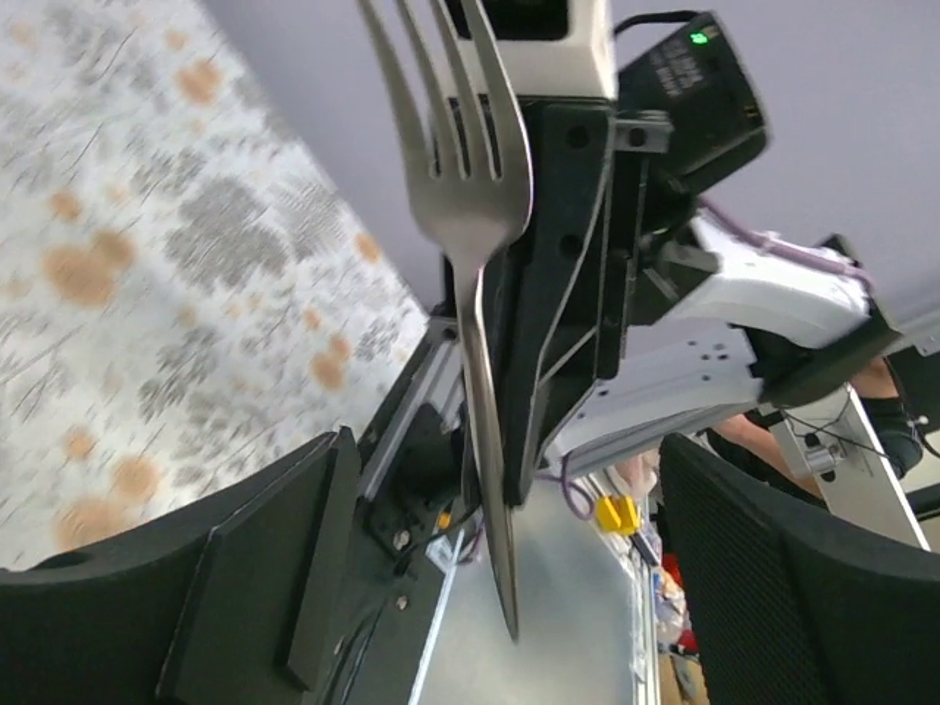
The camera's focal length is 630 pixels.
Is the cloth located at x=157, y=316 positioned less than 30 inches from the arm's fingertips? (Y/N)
Y
